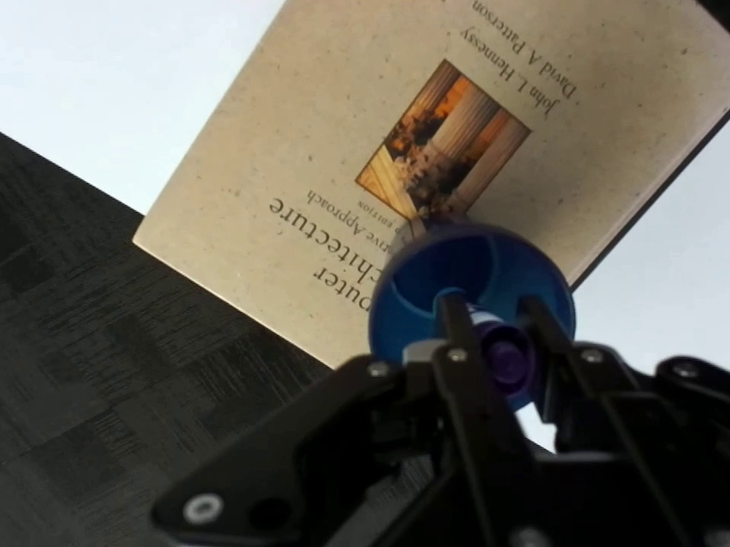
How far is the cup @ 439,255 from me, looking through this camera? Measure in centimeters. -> 19.8
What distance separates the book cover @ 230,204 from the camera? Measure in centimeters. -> 26.6
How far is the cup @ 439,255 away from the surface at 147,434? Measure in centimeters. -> 108.7
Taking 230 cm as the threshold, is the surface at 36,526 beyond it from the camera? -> nope
